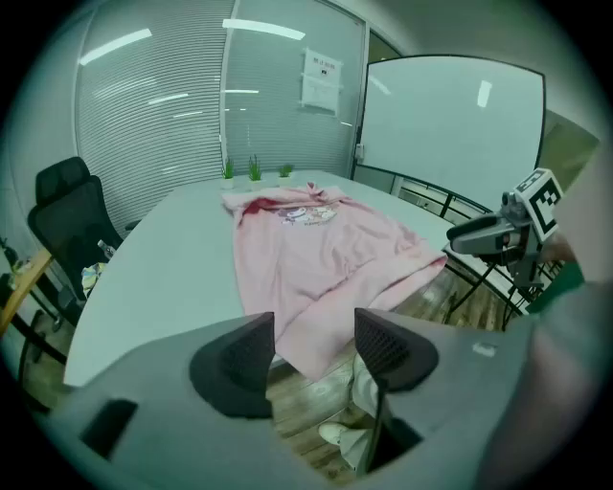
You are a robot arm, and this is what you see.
<question>Tell me if pixel <400, 184> is beyond 300 centimetres from the camera. Reply YES or NO.</question>
<answer>NO.</answer>
<question>Can you tell how far pixel <371, 267> is from the camera? Report lengths in centimetres. Just the number.</question>
<answer>19</answer>
<question>How far is pixel <317, 236> from where the picture was taken? Report lengths in centimetres. Just the number.</question>
<answer>27</answer>
<question>Tell me the distance from the camera to pixel <339, 283>. Report lengths in centimetres. Just the number.</question>
<answer>17</answer>
<question>Where along the depth axis is pixel <282, 114>, counting from the camera? Report lengths in centimetres. Just the number.</question>
<answer>80</answer>
<question>Does pixel <317, 165> appear closer to the camera than pixel <422, 246> in this picture? Reply YES or NO.</question>
<answer>NO.</answer>
